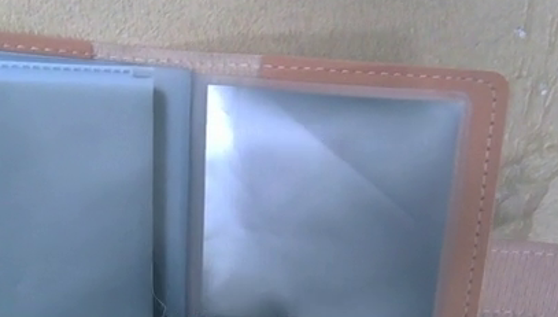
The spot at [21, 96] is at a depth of 5.0 inches.
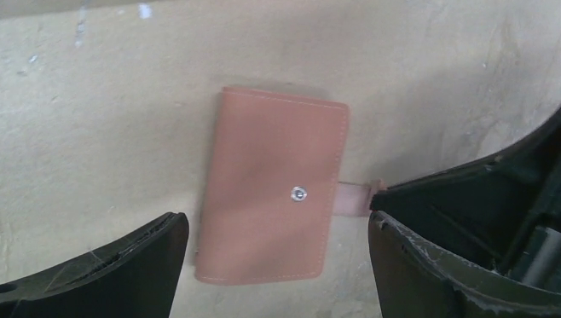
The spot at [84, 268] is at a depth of 3.4 inches.
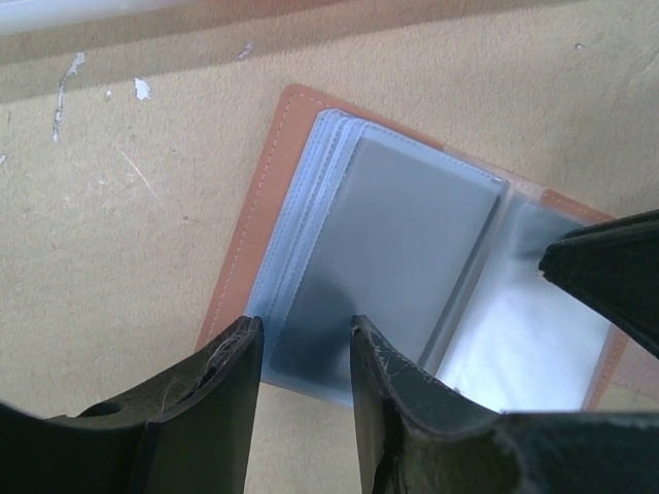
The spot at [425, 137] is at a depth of 6.2 inches.
